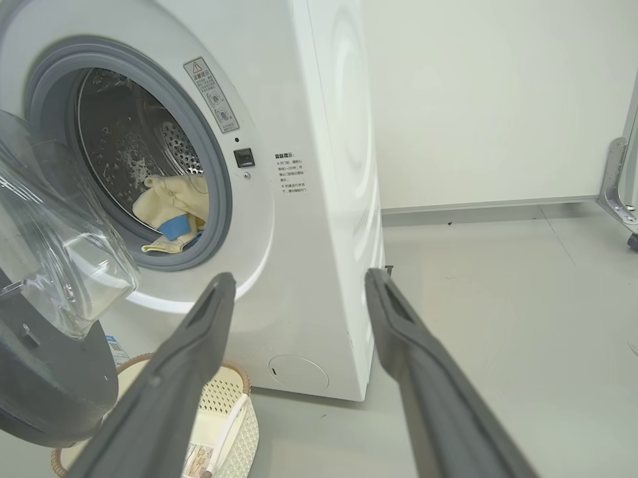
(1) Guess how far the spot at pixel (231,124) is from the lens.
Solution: roughly 37.7 centimeters
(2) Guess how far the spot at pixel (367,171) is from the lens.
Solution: roughly 64.8 centimeters
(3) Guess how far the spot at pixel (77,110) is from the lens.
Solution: roughly 51.5 centimeters
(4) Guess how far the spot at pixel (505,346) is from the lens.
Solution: roughly 66.2 centimeters
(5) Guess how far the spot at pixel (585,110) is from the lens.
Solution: roughly 84.6 centimeters
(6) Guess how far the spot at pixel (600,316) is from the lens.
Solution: roughly 68.7 centimeters
